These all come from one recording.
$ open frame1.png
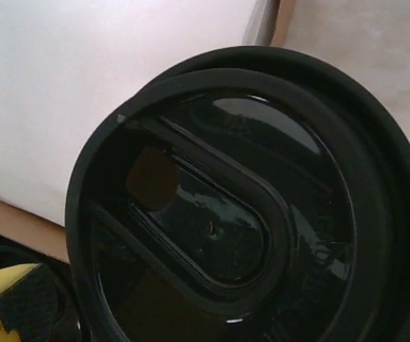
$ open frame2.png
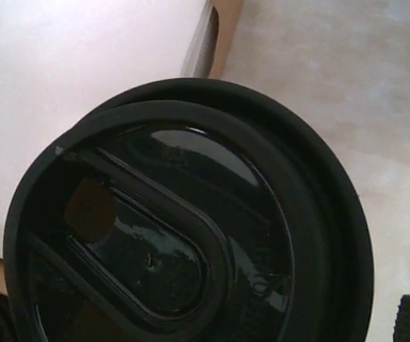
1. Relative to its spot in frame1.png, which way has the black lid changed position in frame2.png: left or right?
left
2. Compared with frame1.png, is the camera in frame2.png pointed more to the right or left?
right
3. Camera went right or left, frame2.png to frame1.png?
left
